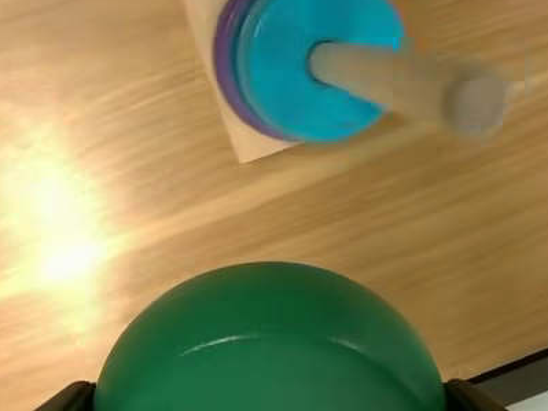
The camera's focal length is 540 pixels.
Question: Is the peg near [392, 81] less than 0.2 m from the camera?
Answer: Yep

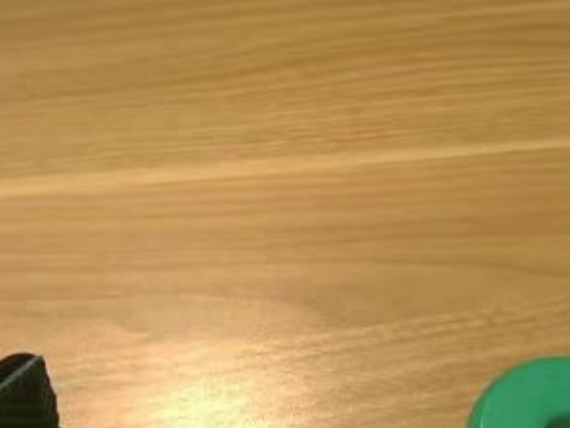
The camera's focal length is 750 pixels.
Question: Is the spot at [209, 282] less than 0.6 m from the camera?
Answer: Yep

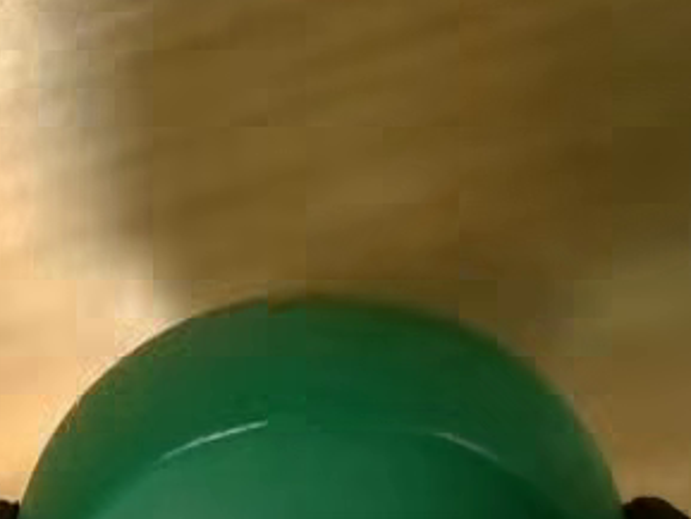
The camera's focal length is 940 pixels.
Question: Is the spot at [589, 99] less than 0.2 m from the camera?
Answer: Yep

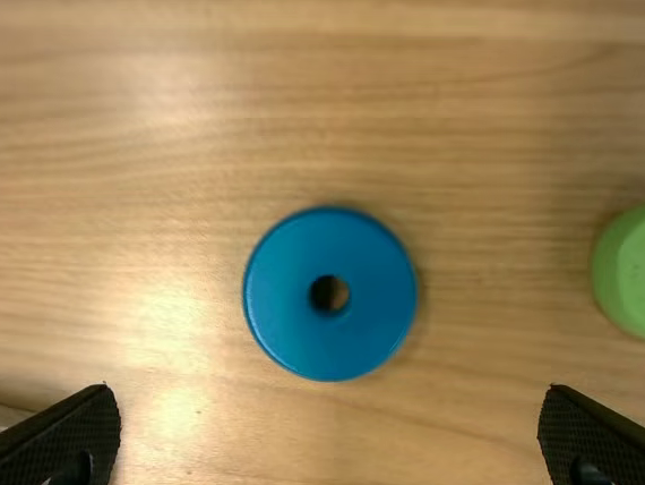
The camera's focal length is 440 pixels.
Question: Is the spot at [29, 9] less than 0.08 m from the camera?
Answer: Nope

